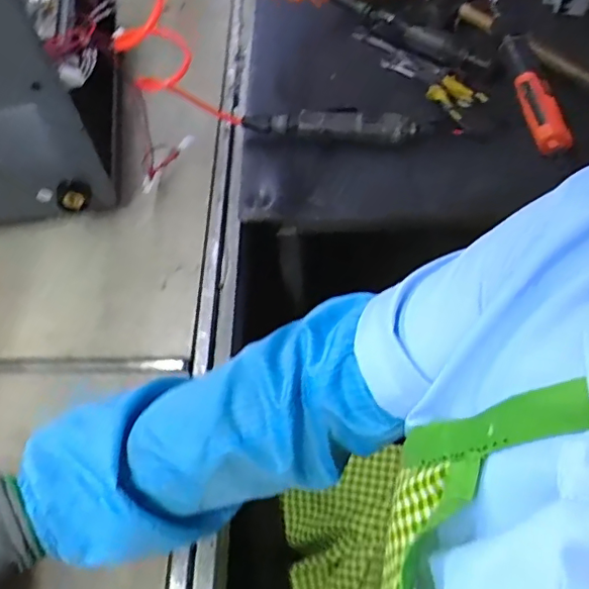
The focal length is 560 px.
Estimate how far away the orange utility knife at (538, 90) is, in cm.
71.6
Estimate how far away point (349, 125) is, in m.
0.720
